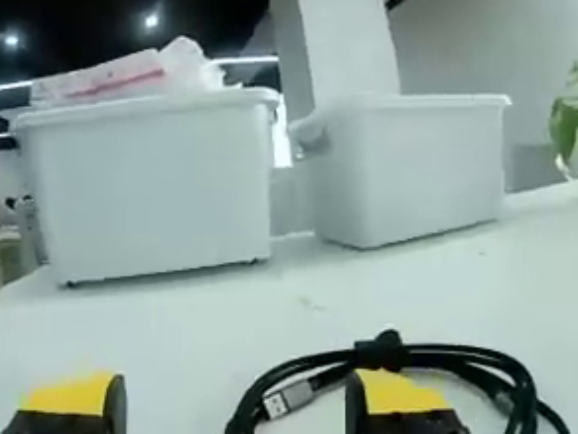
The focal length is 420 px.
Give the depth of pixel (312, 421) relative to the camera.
Approximately 20.4 cm.
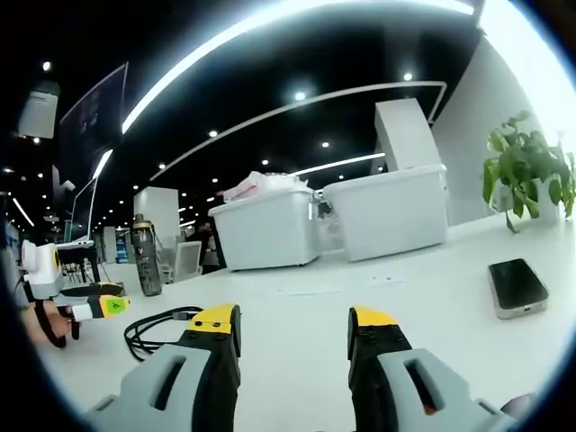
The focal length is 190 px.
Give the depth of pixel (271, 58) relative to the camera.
Approximately 176.3 cm.
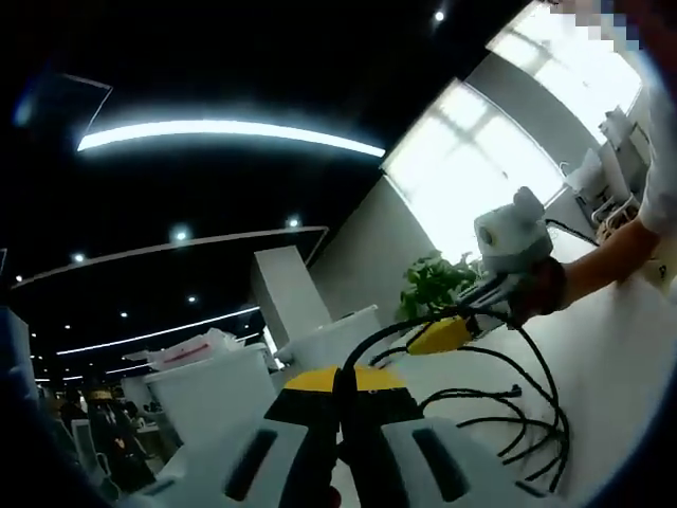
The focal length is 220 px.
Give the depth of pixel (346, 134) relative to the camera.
Approximately 243.1 cm.
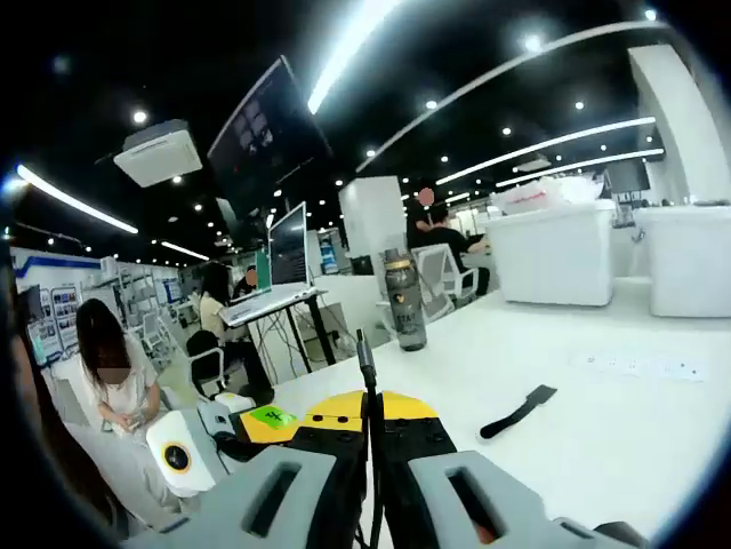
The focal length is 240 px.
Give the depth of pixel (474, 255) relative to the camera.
Approximately 259.9 cm.
